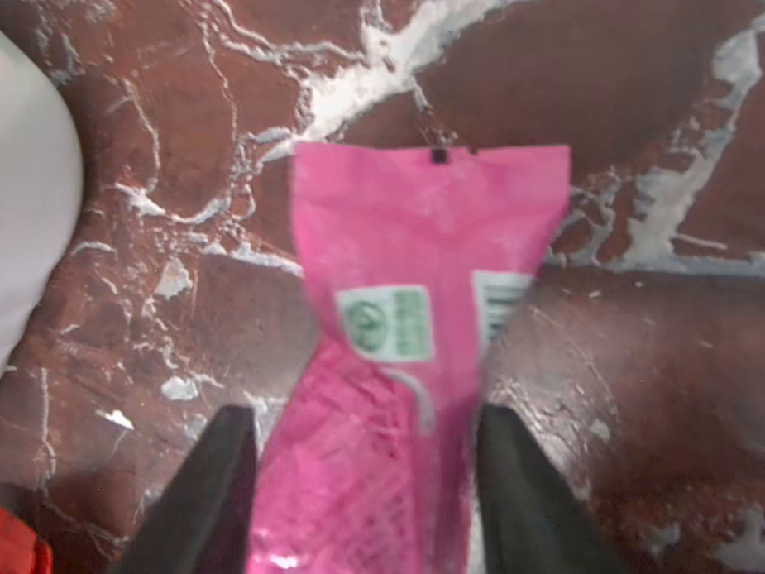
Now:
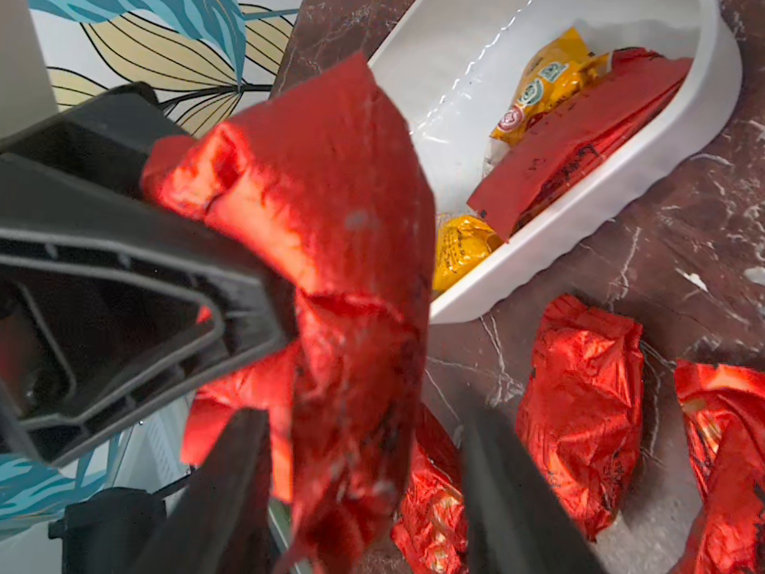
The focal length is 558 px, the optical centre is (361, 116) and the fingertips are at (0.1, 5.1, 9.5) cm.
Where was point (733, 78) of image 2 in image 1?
[66, 140]
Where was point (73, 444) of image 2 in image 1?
out of view
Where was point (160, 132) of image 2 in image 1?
out of view
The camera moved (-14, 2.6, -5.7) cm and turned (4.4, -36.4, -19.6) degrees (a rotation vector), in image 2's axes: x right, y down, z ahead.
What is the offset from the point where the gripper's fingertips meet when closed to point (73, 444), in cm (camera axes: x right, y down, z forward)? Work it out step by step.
In image 1: out of view, so can't triangulate
Estimated depth ~ 12.3 cm
Right of the camera ~ -6.4 cm
Down from the camera ~ 6.8 cm
Offset = (right, down, depth) - fingertips = (-6.4, 6.8, 12.3) - (0.1, 5.1, 9.5) = (-6.5, 1.7, 2.8) cm
Would the fingertips close on that exact spot? no
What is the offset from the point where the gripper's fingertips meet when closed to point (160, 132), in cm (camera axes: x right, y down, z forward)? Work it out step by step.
In image 1: out of view, so can't triangulate
Estimated depth ~ 13.6 cm
Right of the camera = (x - centre x) * depth / focal length = (160 - 361) * 13.6 / 558 = -4.9 cm
Down from the camera = (y - centre y) * depth / focal length = (132 - 116) * 13.6 / 558 = 0.4 cm
Offset = (right, down, depth) - fingertips = (-4.9, 0.4, 13.6) - (0.1, 5.1, 9.5) = (-5.0, -4.7, 4.1) cm
Would the fingertips close on that exact spot? no
